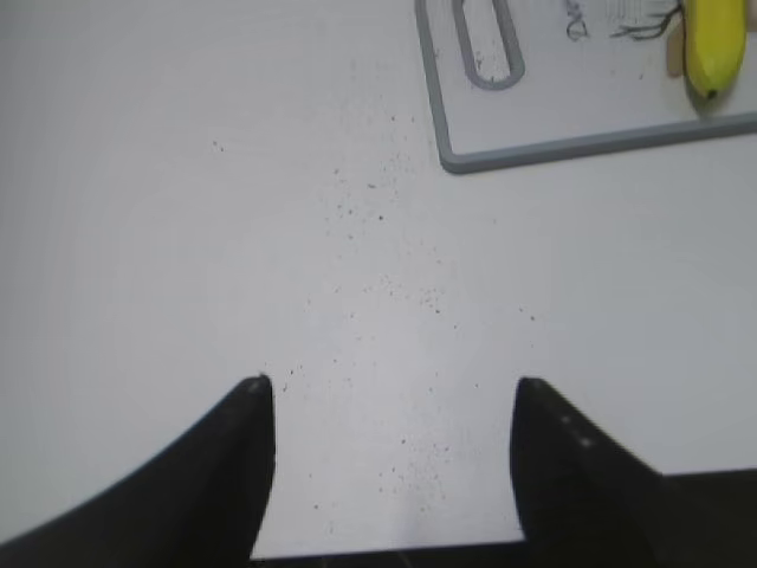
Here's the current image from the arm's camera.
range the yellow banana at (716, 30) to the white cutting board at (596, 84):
2.9 inches
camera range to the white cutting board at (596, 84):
15.5 inches
